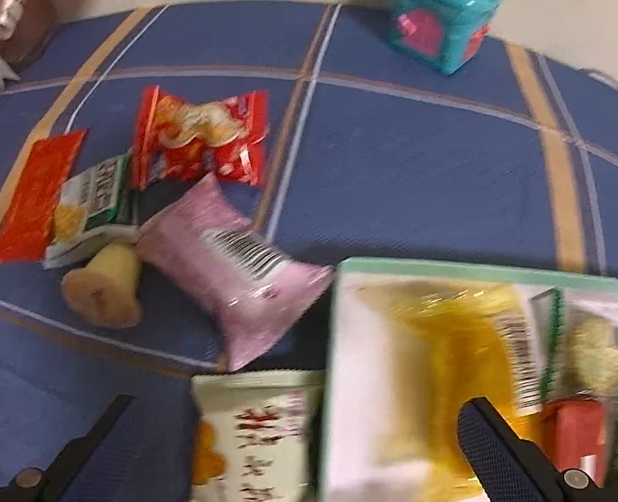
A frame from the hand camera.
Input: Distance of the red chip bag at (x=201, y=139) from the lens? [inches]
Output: It's 8.4 in away.
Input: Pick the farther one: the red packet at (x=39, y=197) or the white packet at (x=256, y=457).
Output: It would be the red packet.
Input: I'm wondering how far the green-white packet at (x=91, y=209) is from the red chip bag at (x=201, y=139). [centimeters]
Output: Roughly 7.8 cm in a straight line.
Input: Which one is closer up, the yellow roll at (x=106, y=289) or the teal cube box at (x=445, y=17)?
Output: The yellow roll is closer.
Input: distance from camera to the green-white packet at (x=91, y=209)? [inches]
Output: Depth: 7.7 in.
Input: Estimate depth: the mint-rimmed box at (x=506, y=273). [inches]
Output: Depth: 7.1 in.
